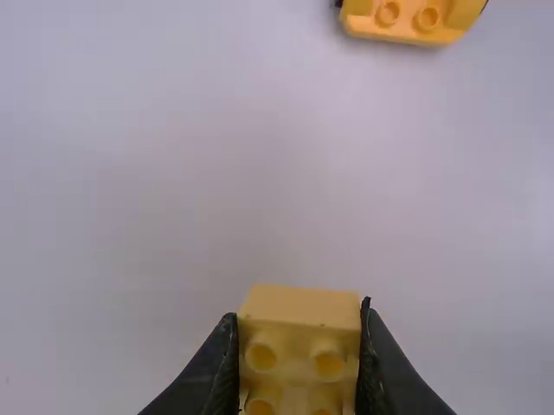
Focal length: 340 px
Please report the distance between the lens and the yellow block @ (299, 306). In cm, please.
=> ~9.0 cm
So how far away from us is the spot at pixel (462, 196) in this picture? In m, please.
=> ~0.180 m
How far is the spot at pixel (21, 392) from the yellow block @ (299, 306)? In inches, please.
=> ~9.0 in
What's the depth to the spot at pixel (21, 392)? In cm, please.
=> ~21.2 cm
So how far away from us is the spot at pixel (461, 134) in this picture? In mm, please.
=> ~173 mm
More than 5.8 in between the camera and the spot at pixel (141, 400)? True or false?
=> true
